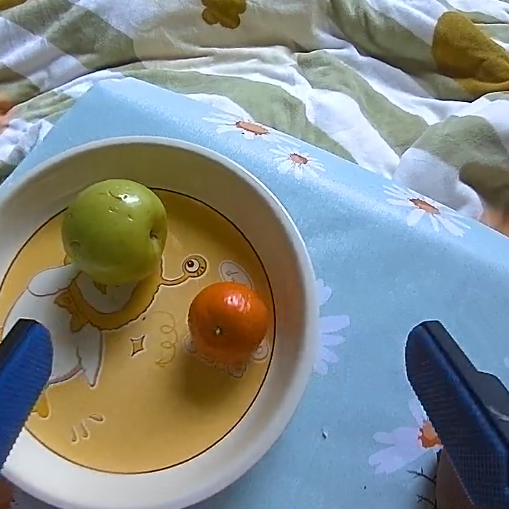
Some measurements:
Would the gripper, opening to 90mm, be wide enough for the tangerine? Yes
To reach the tangerine, does the green apple need to go left or right, judging by the image? Right
What horizontal direction, left or right, takes the green apple to the plate at (297, 288) in this picture? Right
In the image, to move the tangerine to the green apple, is the direction down or up? Up
